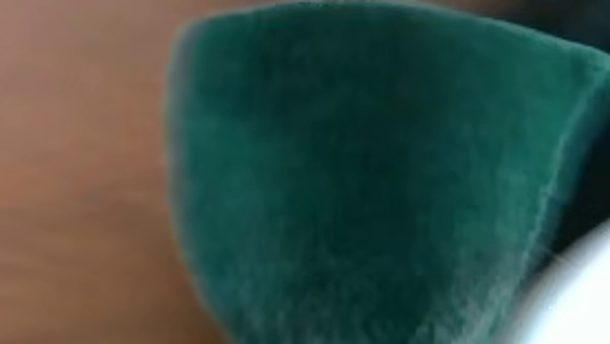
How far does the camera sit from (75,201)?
17.7 cm

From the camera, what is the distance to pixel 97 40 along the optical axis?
0.640 ft

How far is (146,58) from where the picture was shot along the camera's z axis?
19.1 centimetres

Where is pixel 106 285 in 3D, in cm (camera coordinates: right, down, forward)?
(-4.4, 2.6, 16.8)

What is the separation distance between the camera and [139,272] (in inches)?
6.61

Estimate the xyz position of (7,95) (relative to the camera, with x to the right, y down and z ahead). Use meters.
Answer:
(-0.075, -0.019, 0.192)

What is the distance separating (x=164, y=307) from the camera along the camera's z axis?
164 mm

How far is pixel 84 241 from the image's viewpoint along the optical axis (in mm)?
173

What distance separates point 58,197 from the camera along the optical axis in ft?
0.59

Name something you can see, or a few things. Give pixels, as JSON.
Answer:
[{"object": "folded green cloth", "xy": [371, 201]}]

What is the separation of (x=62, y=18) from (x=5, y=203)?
0.05 m

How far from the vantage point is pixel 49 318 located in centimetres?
16.7
